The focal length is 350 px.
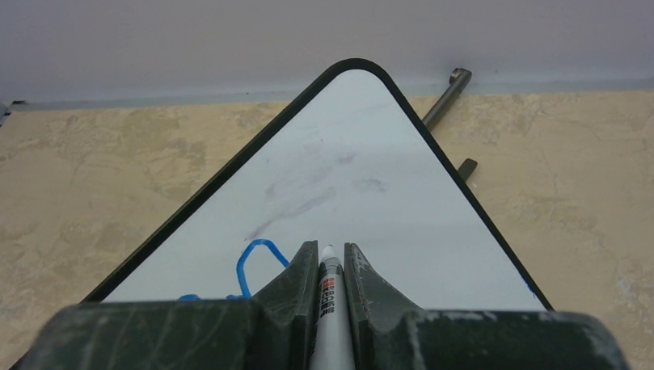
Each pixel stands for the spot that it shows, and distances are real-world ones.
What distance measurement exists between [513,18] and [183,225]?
17.15 inches

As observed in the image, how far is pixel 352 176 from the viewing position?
0.204 m

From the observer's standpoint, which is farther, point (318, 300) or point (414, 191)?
point (414, 191)

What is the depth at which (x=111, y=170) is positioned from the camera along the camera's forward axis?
21.57 inches

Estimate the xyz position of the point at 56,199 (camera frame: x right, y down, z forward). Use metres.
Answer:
(-0.409, 0.023, 0.539)

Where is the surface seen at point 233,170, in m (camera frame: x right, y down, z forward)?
(-0.050, -0.008, 0.189)

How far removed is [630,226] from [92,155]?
0.734 metres

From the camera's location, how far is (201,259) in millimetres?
187

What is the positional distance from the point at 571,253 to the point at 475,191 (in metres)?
0.115

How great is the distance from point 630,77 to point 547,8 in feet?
0.532

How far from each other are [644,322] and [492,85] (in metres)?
0.322

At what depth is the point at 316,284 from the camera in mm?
102

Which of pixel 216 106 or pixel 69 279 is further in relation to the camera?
pixel 216 106

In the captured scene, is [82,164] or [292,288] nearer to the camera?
[292,288]

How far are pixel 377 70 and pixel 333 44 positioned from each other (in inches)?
12.32

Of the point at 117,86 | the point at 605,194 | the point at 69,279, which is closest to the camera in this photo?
the point at 605,194

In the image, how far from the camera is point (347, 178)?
20.3 centimetres

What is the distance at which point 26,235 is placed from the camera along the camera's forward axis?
0.516 m

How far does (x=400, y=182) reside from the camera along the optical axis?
8.21 inches

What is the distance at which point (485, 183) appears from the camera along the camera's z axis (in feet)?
1.338

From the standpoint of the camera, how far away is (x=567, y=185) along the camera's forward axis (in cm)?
38.6

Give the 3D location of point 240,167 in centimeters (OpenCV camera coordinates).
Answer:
(-4.6, -0.9, 19.0)

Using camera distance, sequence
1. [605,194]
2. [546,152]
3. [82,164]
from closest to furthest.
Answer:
[605,194]
[546,152]
[82,164]
